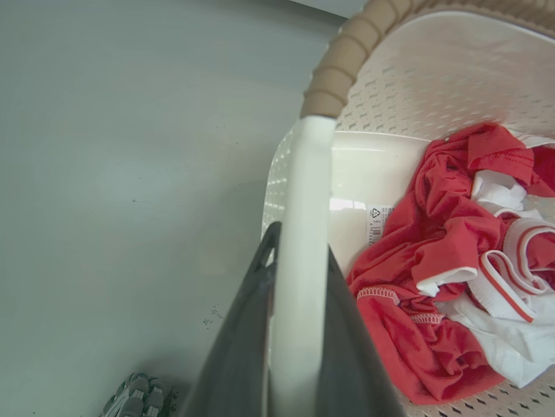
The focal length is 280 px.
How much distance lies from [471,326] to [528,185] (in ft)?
0.364

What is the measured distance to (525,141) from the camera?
0.185 m

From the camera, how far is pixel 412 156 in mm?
207

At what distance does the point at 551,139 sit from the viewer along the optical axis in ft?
0.603

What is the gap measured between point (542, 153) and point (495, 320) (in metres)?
0.128

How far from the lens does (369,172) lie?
8.11 inches

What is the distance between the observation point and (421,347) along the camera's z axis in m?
0.156

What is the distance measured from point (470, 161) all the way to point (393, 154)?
0.052 metres

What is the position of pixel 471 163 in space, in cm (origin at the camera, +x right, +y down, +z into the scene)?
(13.5, -3.1, 18.8)

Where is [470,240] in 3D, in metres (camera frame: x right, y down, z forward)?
(0.113, 0.018, 0.157)

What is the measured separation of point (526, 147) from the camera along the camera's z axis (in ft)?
0.604

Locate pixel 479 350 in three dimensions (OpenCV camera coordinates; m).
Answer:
(0.121, 0.085, 0.156)

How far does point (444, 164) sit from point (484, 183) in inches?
1.33

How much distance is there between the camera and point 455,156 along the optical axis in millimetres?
194

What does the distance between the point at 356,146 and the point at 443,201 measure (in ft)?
0.230

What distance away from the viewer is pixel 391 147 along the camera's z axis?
0.203 meters

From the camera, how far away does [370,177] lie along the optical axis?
207mm
